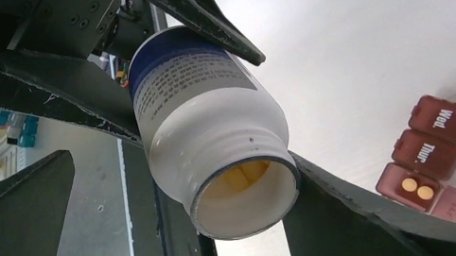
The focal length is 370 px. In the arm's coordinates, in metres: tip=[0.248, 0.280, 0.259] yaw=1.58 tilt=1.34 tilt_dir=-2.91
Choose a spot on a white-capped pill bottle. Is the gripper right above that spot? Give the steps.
White-capped pill bottle: pixel (213, 128)
Going straight down, the gripper lands at: (171, 156)
Gap right in the picture ≈ 0.037 m
Gap up in the picture ≈ -0.001 m
Picture right, in the arm's axes = (cos(yaw), sin(yaw)) = (cos(1.58), sin(1.58)) = (-0.009, 1.000)
Picture up, in the arm's axes = (-sin(yaw), cos(yaw)) = (-1.000, -0.009)
Move = gap right × picture right + gap up × picture up = 0.037 × (-0.009, 1.000) + (-0.001) × (-1.000, -0.009) = (0.001, 0.037) m
New position = tip + move = (0.248, 0.280) + (0.001, 0.037) = (0.249, 0.317) m
Distance to move = √(0.001² + 0.037²) = 0.037 m
Lined up (within 0.02 m)? 0.037 ≥ 0.02, so no
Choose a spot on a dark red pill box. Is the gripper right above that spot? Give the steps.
Dark red pill box: pixel (421, 152)
Going straight down, the gripper lands at: (171, 156)
Gap right in the picture ≈ 0.050 m
Gap up in the picture ≈ 0.035 m
Picture right, in the arm's axes = (cos(yaw), sin(yaw)) = (cos(1.58), sin(1.58)) = (-0.009, 1.000)
Picture up, in the arm's axes = (-sin(yaw), cos(yaw)) = (-1.000, -0.009)
Move = gap right × picture right + gap up × picture up = 0.050 × (-0.009, 1.000) + 0.035 × (-1.000, -0.009) = (-0.035, 0.050) m
New position = tip + move = (0.248, 0.280) + (-0.035, 0.050) = (0.213, 0.330) m
Distance to move = √((-0.035)² + 0.050²) = 0.061 m
Lined up (within 0.02 m)? 0.061 ≥ 0.02, so no
